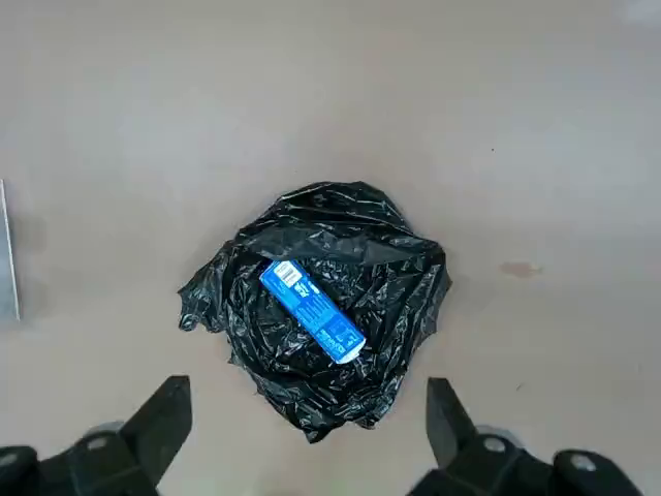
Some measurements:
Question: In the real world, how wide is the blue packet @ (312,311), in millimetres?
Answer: 57 millimetres or so.

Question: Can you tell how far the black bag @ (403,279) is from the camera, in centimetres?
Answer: About 62.7 centimetres.

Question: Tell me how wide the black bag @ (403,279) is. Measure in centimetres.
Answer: The black bag @ (403,279): about 33.2 centimetres.

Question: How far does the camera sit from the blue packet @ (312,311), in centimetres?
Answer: It's roughly 58.4 centimetres from the lens.

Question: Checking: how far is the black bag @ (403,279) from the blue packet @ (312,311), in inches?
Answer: I'd say 6.0 inches.

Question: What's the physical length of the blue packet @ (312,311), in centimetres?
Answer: Around 19.1 centimetres long.

